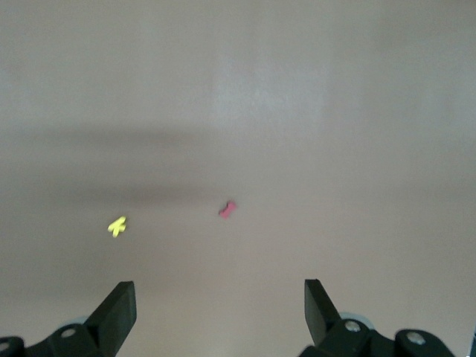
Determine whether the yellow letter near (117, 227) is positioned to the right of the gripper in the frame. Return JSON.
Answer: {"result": false}
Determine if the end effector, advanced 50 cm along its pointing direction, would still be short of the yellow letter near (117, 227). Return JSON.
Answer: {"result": false}
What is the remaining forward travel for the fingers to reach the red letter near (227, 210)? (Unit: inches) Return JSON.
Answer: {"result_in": 14.5}
